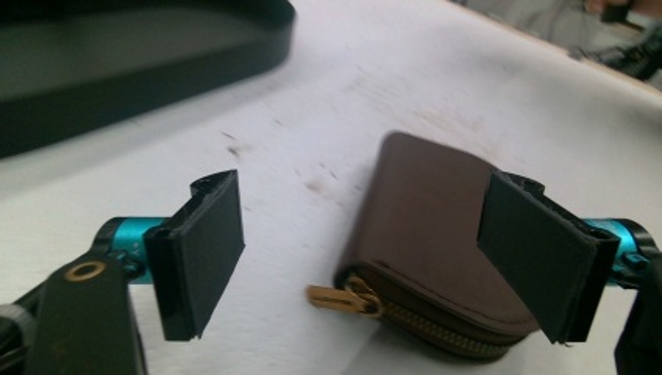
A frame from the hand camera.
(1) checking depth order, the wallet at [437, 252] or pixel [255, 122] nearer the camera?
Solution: the wallet at [437, 252]
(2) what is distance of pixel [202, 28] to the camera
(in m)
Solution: 0.290 m
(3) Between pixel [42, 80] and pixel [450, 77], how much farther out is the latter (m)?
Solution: 0.131 m
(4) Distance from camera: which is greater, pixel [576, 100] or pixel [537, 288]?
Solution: pixel [576, 100]
